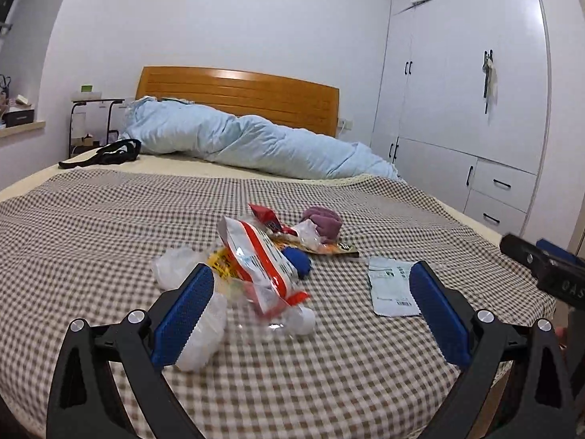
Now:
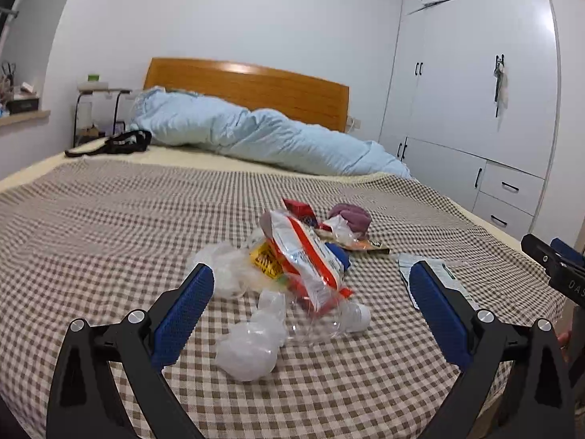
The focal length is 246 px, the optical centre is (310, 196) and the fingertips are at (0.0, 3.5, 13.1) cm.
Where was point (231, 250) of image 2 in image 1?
[190, 254]
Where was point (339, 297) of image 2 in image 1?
[290, 300]
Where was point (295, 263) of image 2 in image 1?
[246, 267]
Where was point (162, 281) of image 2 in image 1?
[132, 282]
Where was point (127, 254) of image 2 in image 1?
[105, 258]
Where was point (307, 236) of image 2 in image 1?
[261, 241]
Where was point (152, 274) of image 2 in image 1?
[123, 276]
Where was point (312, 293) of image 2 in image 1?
[261, 296]
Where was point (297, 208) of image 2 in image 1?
[260, 213]
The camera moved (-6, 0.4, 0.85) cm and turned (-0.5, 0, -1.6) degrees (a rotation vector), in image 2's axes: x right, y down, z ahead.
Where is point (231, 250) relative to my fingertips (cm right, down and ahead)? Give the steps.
In image 1: (190, 254)
Lens distortion: too large to triangulate
Estimated depth ~ 26.6 cm
Right of the camera ~ -9.0 cm
Down from the camera ~ 6.1 cm
From the fingertips = (right, down, depth) - fingertips = (-9.0, 6.1, 26.6) - (0.0, 3.5, 13.1) = (-9.0, 2.6, 13.5) cm
Would closing now pinch that exact spot? no
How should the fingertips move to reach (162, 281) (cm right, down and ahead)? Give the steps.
In image 1: (132, 282)
Lens distortion: too large to triangulate
Estimated depth ~ 22.4 cm
Right of the camera ~ -16.3 cm
Down from the camera ~ 9.3 cm
From the fingertips = (right, down, depth) - fingertips = (-16.3, 9.3, 22.4) - (0.0, 3.5, 13.1) = (-16.3, 5.8, 9.3) cm
Would closing now pinch that exact spot? no
